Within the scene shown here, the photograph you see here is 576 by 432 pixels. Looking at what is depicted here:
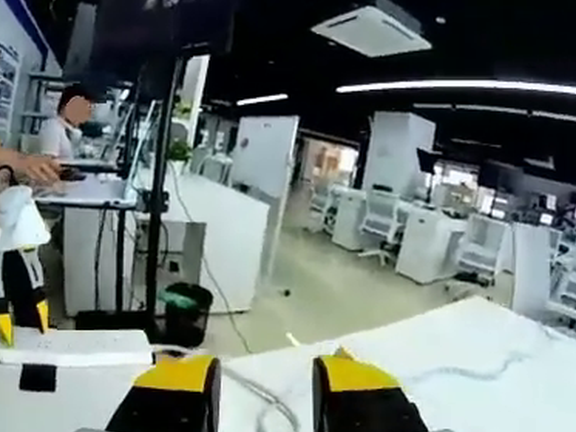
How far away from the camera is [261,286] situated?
8.091ft

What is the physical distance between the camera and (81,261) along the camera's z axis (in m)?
1.48

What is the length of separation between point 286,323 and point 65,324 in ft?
4.50

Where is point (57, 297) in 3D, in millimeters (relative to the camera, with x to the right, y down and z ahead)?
(-1441, 524, 1638)

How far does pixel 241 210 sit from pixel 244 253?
27.5 cm

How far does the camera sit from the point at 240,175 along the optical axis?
2796 millimetres

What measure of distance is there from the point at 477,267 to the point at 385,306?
3.625 ft

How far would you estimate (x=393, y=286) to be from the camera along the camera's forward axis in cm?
310.6

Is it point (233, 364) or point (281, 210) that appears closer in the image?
point (233, 364)

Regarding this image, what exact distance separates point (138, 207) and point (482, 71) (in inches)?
162.11

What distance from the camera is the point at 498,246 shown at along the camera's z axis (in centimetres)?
264.6

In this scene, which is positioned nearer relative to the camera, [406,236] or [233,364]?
[233,364]

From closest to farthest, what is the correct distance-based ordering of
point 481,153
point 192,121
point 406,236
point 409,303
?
point 409,303 → point 192,121 → point 406,236 → point 481,153

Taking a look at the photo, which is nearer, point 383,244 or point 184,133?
point 184,133

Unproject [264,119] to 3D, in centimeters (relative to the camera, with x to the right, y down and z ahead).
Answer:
(-18.1, -77.9, 254.7)

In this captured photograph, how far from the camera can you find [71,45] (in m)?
0.95

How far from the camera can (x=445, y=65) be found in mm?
3428

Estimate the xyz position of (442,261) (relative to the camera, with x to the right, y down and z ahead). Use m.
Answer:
(1.744, 0.513, 3.360)

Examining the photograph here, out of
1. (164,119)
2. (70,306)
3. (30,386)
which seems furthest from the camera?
(70,306)

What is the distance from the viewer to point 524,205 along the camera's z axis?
405.9 cm

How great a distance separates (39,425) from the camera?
209 mm

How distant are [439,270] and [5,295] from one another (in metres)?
3.75

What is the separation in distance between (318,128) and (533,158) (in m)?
3.65
